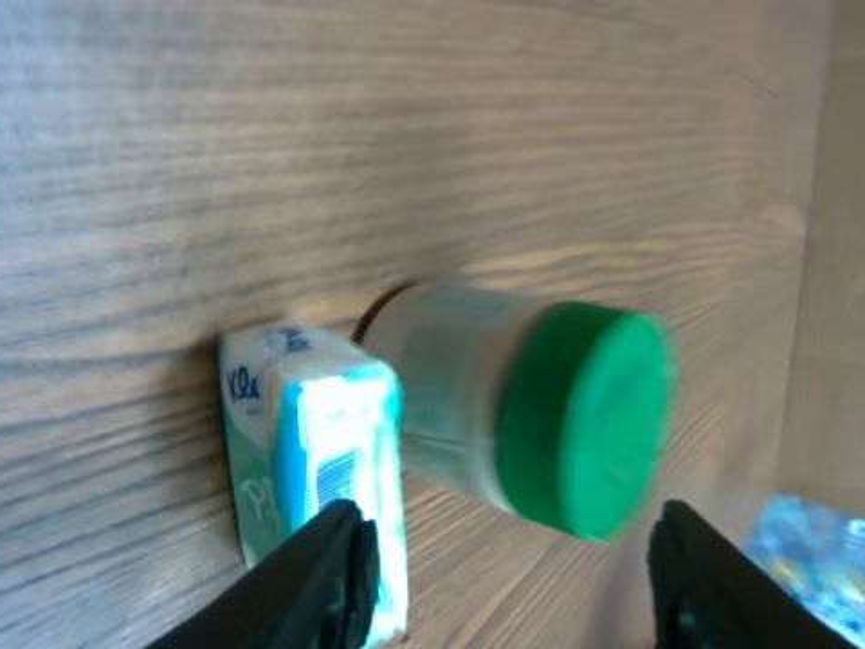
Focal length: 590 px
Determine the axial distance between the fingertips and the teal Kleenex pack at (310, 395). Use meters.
0.03m ahead.

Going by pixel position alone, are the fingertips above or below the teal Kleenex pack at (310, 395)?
The fingertips appear below the teal Kleenex pack at (310, 395) in the camera image.

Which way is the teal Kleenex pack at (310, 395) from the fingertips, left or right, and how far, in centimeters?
Something like 4cm left.

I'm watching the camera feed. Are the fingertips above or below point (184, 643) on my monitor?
In the photo, the fingertips are above point (184, 643).

